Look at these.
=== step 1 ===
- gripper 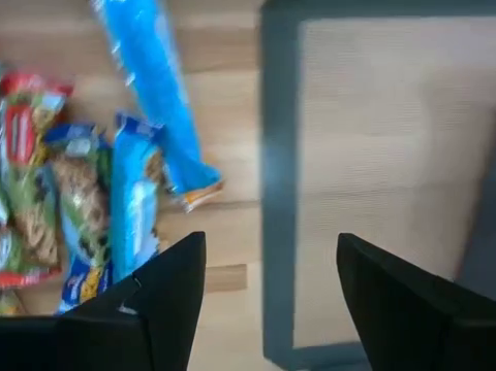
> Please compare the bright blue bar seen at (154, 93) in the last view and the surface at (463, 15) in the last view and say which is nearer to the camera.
The bright blue bar seen at (154, 93) in the last view
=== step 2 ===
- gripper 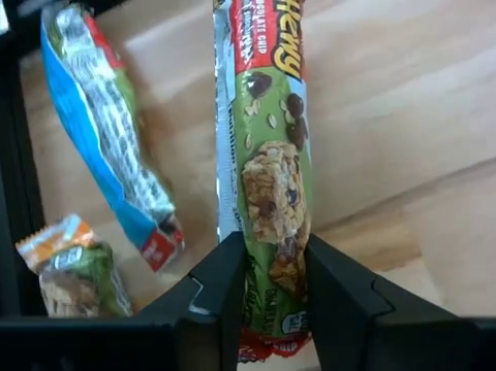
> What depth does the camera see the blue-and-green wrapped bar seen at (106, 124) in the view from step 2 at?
5.2 in
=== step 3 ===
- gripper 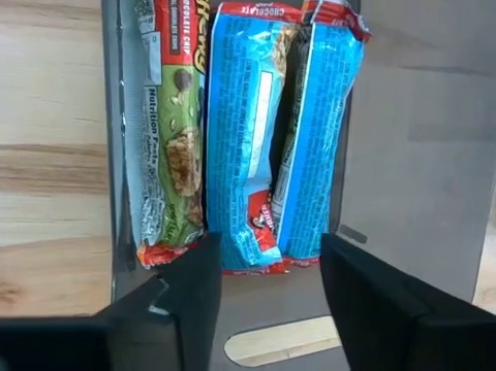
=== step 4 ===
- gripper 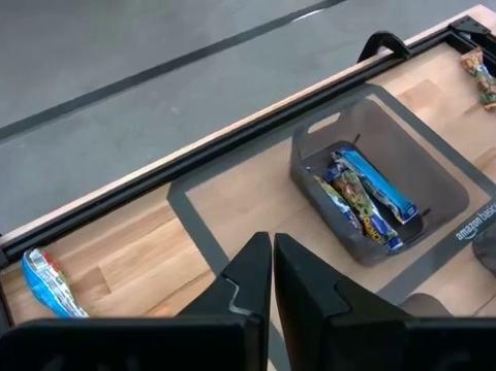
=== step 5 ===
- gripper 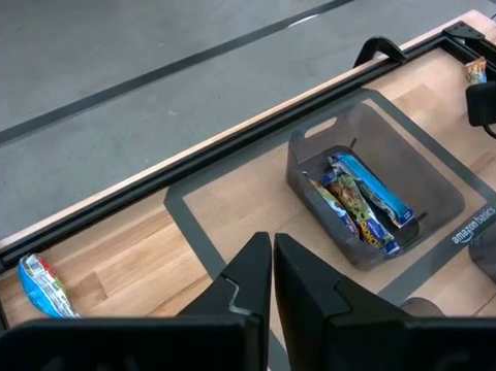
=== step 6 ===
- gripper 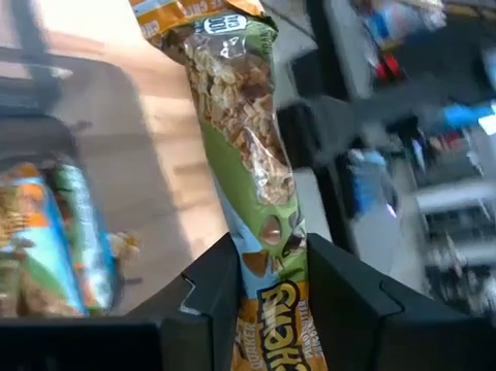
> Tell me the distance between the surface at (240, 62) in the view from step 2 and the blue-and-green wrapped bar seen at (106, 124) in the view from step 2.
2.5 in
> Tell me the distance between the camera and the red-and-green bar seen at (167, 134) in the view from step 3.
5.2 in
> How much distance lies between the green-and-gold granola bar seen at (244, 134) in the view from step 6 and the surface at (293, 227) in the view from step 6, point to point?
1.1 in
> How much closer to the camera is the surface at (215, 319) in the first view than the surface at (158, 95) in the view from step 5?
57.6 in
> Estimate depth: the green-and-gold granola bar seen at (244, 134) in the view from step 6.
3.3 in
